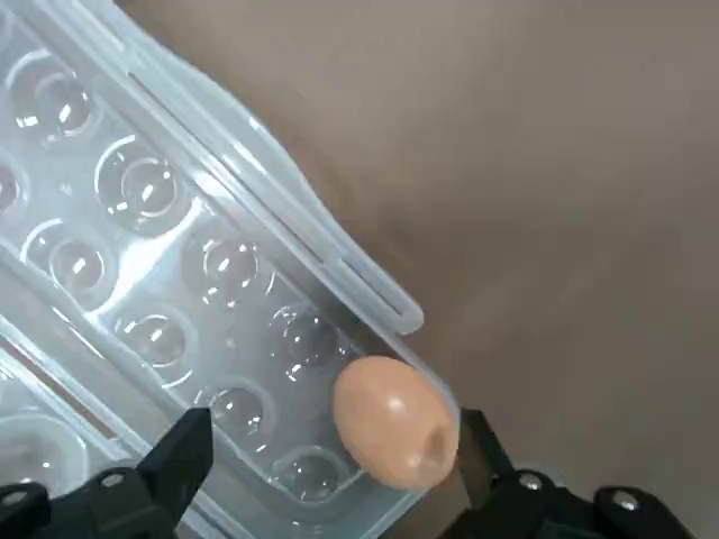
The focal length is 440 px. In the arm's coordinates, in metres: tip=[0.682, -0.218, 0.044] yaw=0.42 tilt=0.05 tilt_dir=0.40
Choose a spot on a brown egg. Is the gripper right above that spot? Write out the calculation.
Brown egg: pixel (393, 420)
Spot straight below the gripper: (338, 408)
Gap right in the image: about 0.020 m
Gap up in the image: about 0.000 m
Image right, in the arm's axes = (cos(yaw), sin(yaw)) = (cos(0.42), sin(0.42)) = (0.913, 0.408)
Image up, in the arm's axes = (-sin(yaw), cos(yaw)) = (-0.408, 0.913)
Move = gap right * image right + gap up * image up = 0.020 * (0.913, 0.408) + 0.000 * (-0.408, 0.913) = (0.018, 0.008) m
Goal = tip + move = (0.682, -0.218) + (0.018, 0.008) = (0.700, -0.210) m
Distance to move = sqrt(0.018^2 + 0.008^2) = 0.01970 m
Lined up (within 0.02 m)? 0.01970 < 0.02, so yes
